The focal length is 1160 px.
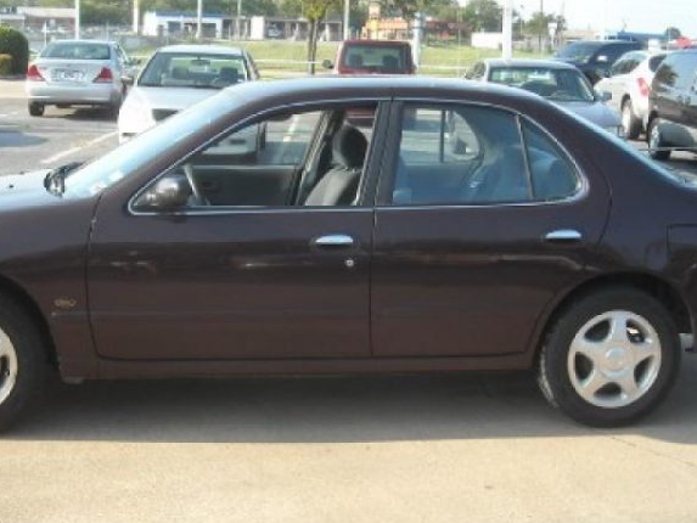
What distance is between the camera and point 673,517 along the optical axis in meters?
4.43

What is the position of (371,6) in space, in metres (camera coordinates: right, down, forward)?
(0.87, -9.52, 43.05)

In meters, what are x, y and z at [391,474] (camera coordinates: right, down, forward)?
(0.17, 0.85, 4.70)

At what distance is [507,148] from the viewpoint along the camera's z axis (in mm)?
5288

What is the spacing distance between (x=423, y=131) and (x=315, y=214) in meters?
0.67

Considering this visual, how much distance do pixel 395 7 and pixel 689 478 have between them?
3671cm

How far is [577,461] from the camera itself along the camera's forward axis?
493 centimetres

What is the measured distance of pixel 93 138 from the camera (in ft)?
56.6

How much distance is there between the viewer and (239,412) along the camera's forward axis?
209 inches

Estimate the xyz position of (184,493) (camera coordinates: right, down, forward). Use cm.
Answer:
(-63, 88, 443)

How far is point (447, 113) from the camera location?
5.31 metres

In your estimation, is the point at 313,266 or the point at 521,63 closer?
the point at 313,266

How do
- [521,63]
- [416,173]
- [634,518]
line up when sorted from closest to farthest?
1. [634,518]
2. [416,173]
3. [521,63]

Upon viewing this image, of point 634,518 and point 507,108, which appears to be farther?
point 507,108

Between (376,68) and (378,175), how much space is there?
13.9 m

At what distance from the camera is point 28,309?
4865 mm

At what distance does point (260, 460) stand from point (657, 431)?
6.03 ft

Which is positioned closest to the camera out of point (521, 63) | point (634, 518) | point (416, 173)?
point (634, 518)

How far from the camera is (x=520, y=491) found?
15.1ft

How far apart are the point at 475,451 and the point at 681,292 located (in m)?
1.21

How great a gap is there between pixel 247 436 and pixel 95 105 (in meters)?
16.3

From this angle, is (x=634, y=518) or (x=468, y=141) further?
(x=468, y=141)

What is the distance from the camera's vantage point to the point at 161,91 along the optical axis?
12703 mm
